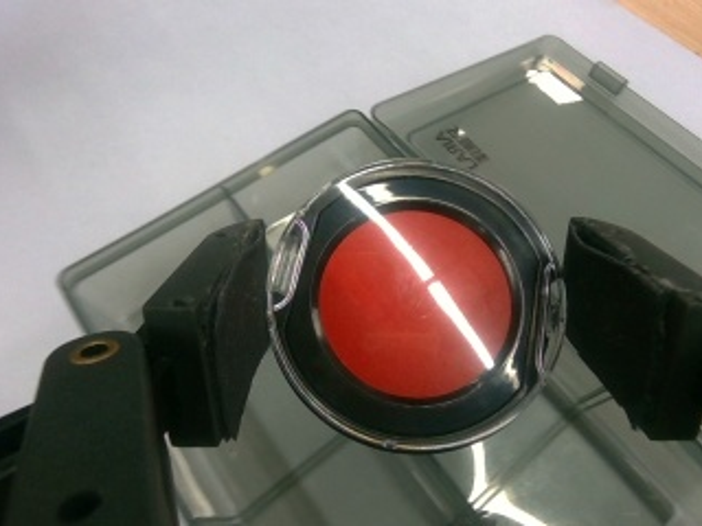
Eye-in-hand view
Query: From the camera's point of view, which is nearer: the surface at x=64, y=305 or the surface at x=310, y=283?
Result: The surface at x=310, y=283
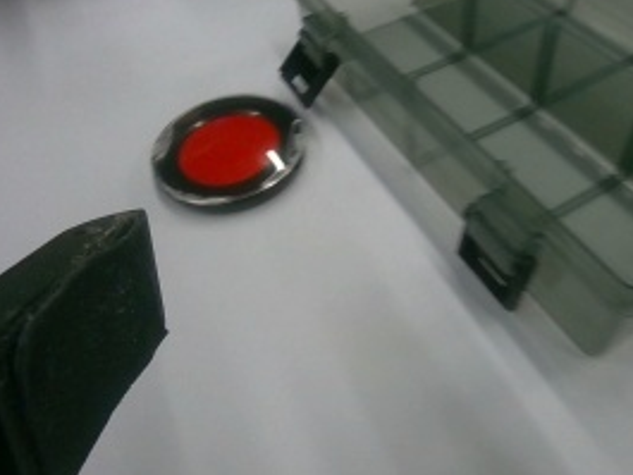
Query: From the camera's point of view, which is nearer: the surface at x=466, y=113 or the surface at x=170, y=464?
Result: The surface at x=170, y=464
